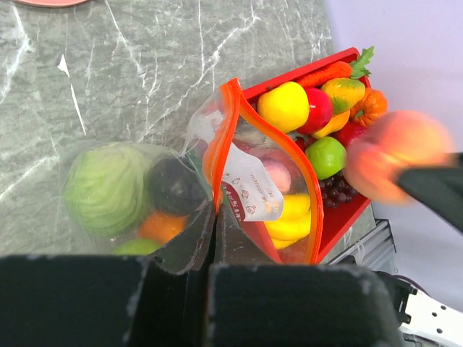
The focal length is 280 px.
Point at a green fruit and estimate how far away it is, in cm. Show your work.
Location: (325, 155)
Edge pixels: (319, 139), (336, 173)
Size in the image = √((336 − 319)² + (173 − 139)²) = 38 px
Actual size ≈ 6.9 cm
Distance from the camera = focal length × actual size ÷ size in the image = 280 × 6.9 ÷ 38 = 50.8 cm
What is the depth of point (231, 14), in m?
0.502
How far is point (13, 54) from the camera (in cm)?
30.8
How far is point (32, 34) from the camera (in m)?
0.321
